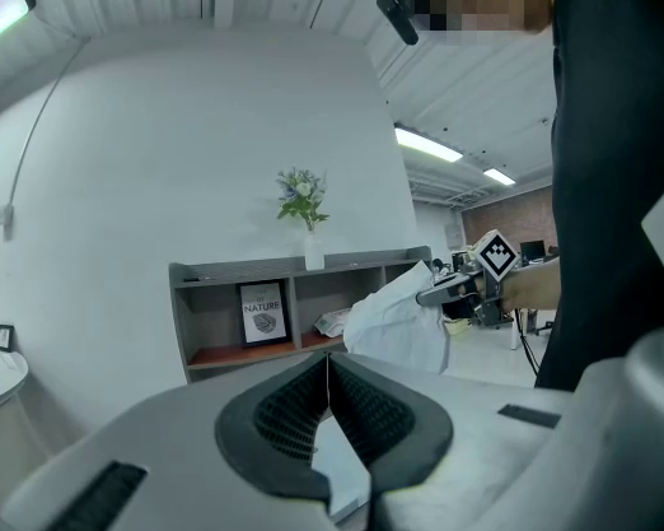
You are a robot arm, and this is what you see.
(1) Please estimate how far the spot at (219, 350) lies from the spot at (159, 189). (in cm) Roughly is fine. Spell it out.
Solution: fifty-six centimetres
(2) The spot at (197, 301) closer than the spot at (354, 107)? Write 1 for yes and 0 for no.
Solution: 1
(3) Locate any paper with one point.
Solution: (398, 317)
